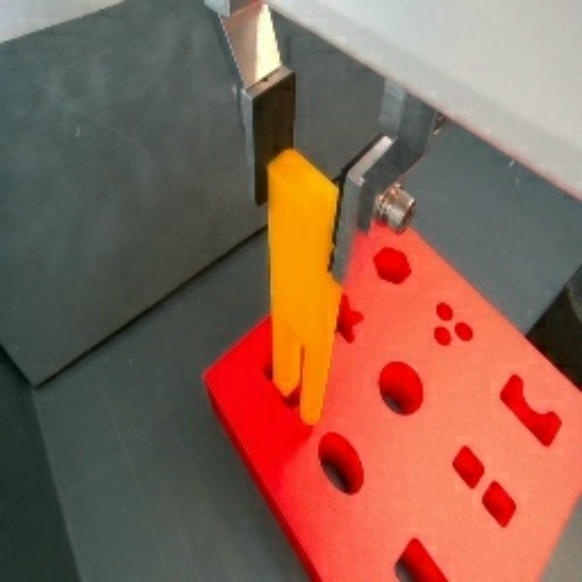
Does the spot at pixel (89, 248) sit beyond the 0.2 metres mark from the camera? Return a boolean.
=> true
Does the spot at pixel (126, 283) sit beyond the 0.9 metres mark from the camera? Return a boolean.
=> false
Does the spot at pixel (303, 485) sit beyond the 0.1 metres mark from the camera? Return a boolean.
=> true
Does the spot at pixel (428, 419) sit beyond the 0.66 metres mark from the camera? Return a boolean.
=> false
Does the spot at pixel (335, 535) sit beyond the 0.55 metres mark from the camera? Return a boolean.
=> false
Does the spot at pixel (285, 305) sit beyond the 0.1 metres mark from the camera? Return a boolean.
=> true
